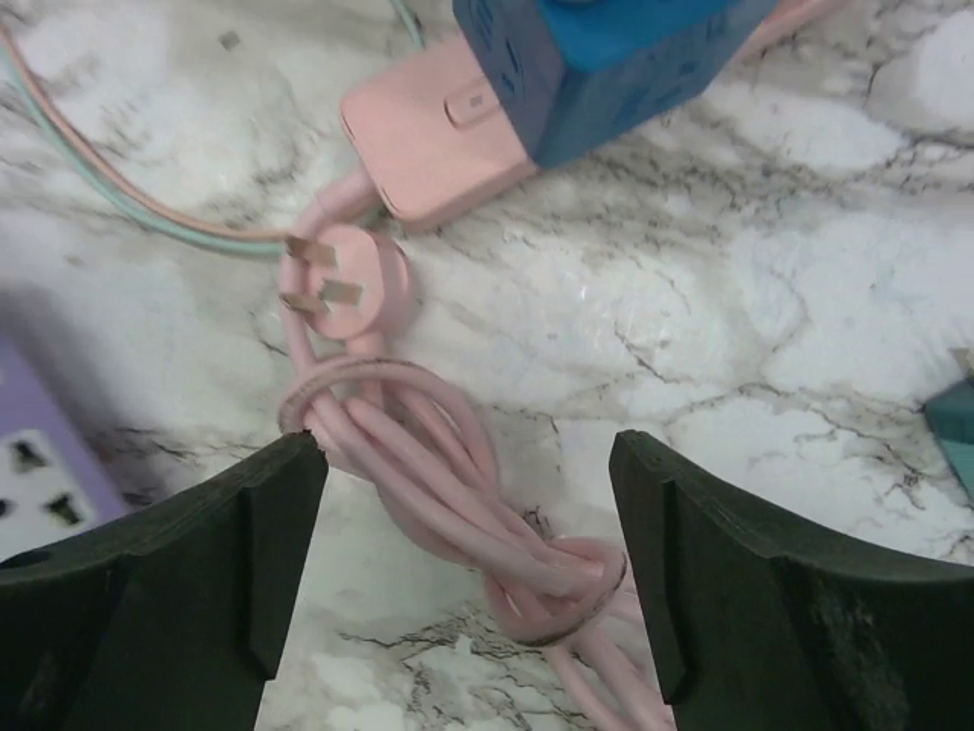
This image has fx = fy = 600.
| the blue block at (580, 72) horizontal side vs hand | Right. |
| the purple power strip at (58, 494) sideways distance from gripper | Left by 0.118 m. |
